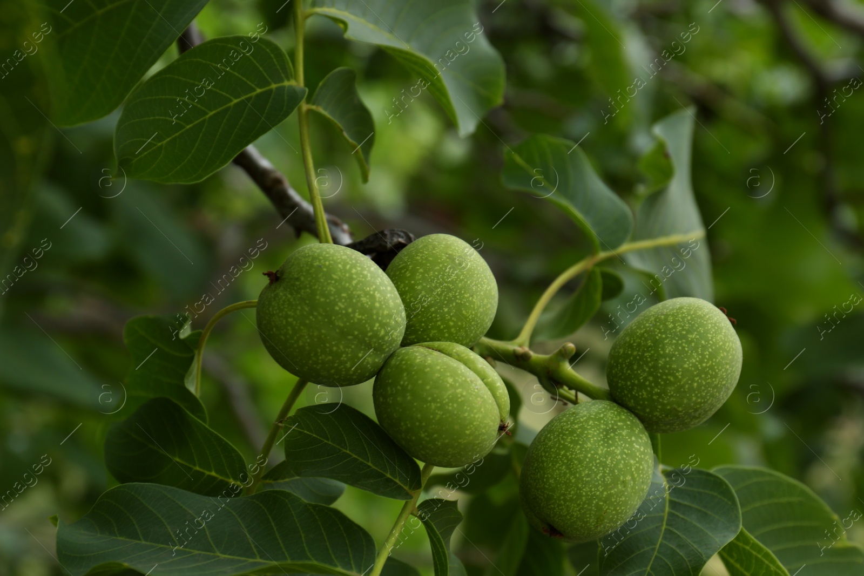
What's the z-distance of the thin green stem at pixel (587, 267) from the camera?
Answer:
39.5cm
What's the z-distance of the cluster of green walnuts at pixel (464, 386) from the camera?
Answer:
29.4cm
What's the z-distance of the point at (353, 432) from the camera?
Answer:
30.2cm
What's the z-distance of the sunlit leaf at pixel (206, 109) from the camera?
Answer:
31.7cm
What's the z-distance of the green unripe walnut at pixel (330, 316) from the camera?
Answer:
29.1cm
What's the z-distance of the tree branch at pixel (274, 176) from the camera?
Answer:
35.5cm
